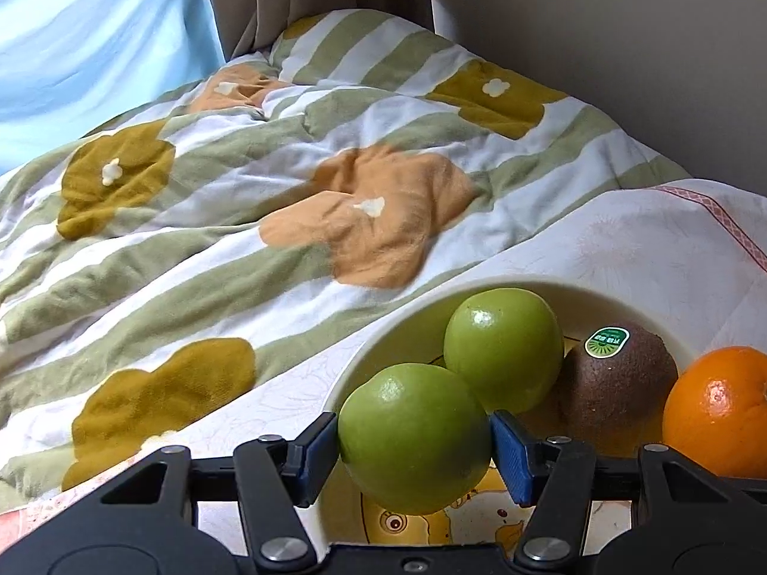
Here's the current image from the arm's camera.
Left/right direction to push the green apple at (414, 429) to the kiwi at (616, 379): right.
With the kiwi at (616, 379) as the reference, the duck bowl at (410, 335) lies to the left in the picture.
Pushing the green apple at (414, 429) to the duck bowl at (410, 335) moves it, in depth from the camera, farther
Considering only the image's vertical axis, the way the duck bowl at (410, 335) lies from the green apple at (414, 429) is up.
